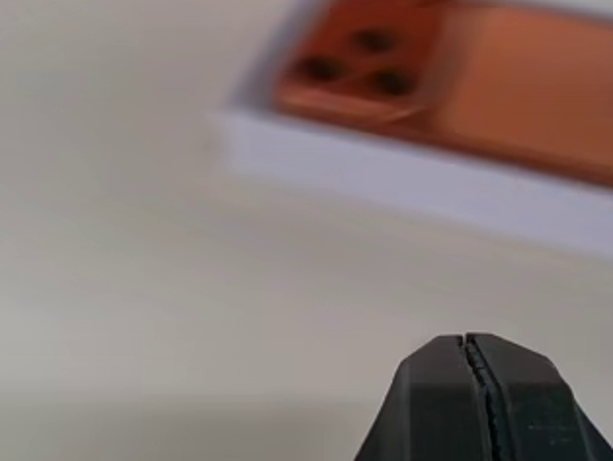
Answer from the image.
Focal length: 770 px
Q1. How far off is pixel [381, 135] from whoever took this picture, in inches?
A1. 6.3 in

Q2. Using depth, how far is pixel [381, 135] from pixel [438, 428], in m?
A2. 0.100 m

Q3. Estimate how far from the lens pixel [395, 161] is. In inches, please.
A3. 6.3 in

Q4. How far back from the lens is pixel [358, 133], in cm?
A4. 16.2 cm

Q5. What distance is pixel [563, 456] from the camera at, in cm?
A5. 6.5 cm

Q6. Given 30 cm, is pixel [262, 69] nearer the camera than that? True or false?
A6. true

